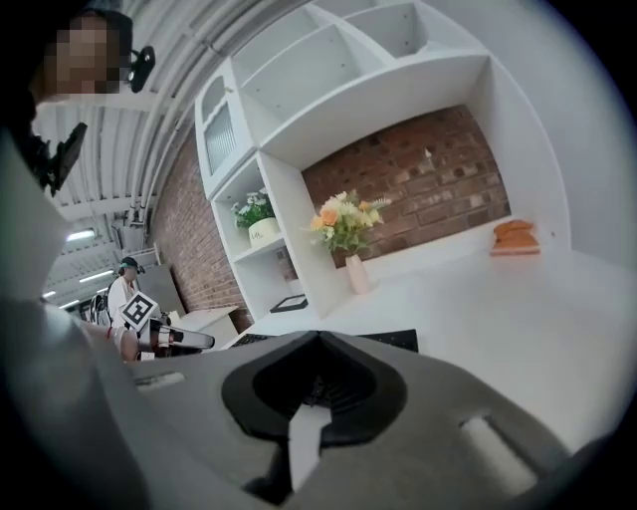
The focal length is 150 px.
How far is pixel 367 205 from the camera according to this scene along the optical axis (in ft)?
1.342

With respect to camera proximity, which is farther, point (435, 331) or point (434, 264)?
point (434, 264)

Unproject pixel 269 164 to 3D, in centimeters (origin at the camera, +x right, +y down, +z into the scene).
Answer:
(-14.4, -26.1, 37.9)

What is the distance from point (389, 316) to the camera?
0.295 metres

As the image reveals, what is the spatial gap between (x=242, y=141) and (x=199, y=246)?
1.218m

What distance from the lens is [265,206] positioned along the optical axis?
45.5cm

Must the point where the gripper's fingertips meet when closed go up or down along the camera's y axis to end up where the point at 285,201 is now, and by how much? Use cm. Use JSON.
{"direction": "up", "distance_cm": 20.5}

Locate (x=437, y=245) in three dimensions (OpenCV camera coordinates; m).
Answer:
(0.380, -0.034, 0.412)

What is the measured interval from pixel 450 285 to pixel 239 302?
124.0 centimetres

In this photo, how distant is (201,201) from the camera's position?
102.4 cm

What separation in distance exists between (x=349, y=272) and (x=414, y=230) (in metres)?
0.316

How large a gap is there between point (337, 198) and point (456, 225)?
1.576ft

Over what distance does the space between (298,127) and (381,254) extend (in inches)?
20.73

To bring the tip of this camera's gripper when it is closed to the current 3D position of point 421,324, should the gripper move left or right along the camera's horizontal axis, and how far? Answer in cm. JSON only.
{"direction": "right", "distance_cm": 19.3}

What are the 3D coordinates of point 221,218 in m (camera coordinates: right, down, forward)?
(-0.363, -0.139, 0.490)

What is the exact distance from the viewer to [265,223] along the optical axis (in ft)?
1.514

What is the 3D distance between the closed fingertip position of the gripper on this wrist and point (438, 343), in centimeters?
21.4

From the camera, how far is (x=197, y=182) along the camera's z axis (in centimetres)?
101.1

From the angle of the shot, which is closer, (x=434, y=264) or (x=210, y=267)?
(x=434, y=264)

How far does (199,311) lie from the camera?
1.363 m

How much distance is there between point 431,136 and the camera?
1.327 feet

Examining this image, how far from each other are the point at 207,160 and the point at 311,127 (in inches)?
16.31

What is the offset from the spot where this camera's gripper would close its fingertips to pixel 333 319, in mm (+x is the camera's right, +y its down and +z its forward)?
(44, 110, 264)

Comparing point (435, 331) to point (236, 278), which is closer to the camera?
point (435, 331)

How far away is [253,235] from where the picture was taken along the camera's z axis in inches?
18.64

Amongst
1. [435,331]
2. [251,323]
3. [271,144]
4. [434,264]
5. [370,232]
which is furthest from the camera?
[251,323]

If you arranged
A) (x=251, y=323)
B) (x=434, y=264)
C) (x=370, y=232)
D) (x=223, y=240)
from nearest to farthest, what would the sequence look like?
(x=434, y=264), (x=223, y=240), (x=370, y=232), (x=251, y=323)
